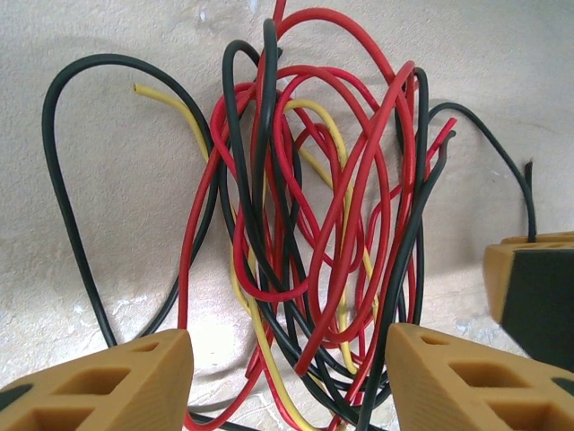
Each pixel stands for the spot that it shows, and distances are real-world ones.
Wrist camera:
Between point (125, 143) and point (243, 110), the distance is 5 cm.
Straight-line distance, point (433, 147) to point (213, 397): 15 cm.
Depth-wise, point (108, 147) exceeds point (397, 374) by 4 cm.
Between point (125, 143) and point (213, 397), the lens is nearest to point (125, 143).
From the camera, point (433, 147) is more distant than point (243, 110) by 4 cm.
Measured point to point, point (397, 374) and point (108, 147) are 12 cm apart.
The depth at point (445, 87) is 18 cm.
